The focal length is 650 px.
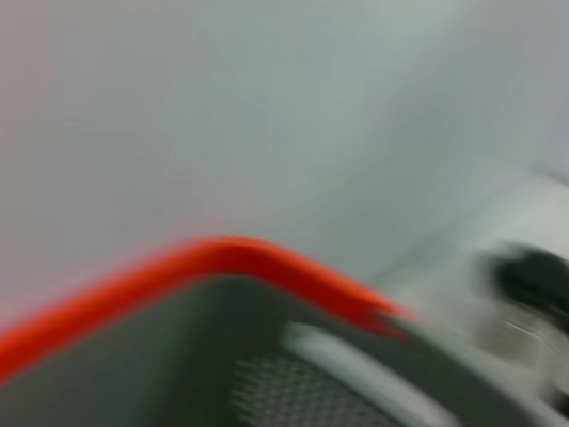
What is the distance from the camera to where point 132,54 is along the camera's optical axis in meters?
0.30

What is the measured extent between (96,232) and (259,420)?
0.656 feet

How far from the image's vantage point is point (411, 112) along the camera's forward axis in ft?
1.79

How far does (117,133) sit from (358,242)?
336mm

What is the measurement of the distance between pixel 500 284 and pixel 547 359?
8.8cm

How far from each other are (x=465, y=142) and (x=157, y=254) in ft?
1.30

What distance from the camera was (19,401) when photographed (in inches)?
13.82

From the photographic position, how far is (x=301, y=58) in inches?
15.62

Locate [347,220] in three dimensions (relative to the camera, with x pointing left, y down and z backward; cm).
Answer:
(-5.5, 0.6, -57.1)

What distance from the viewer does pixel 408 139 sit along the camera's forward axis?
22.46 inches

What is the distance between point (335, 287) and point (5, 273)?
7.14 inches

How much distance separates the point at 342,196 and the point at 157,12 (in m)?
0.27

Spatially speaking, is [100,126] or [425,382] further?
[425,382]

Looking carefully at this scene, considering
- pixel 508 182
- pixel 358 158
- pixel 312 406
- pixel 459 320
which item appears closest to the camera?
pixel 312 406

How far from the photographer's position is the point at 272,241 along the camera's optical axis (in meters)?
0.49

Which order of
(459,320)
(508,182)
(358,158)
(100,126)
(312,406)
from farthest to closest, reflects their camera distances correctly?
(508,182) → (459,320) → (358,158) → (312,406) → (100,126)

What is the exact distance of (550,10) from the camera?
638mm

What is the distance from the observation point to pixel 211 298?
42.6 cm

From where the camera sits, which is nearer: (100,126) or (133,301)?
(100,126)

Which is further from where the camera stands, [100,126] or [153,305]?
[153,305]

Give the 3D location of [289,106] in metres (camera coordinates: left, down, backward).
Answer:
(-0.003, -0.069, -0.415)

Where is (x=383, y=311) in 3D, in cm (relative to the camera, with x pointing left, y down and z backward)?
(-5.6, 5.6, -37.3)

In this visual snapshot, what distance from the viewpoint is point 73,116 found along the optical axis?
0.976ft
